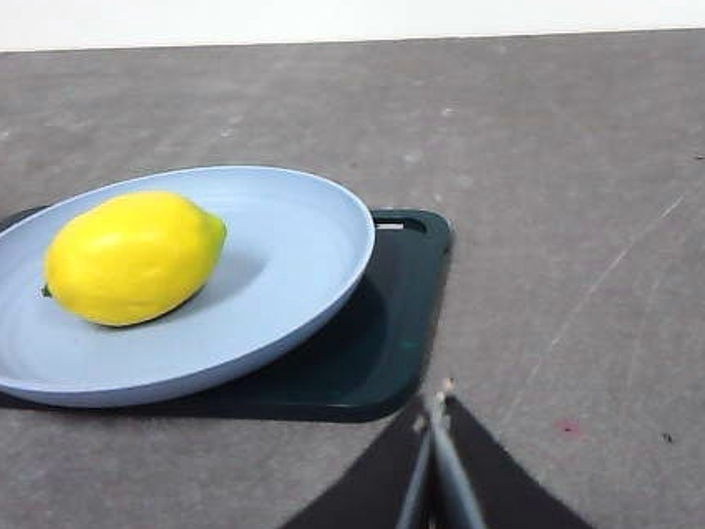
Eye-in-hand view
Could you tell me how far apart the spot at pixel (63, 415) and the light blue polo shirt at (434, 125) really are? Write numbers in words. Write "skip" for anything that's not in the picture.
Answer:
skip
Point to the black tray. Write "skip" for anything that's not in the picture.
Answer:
(372, 355)
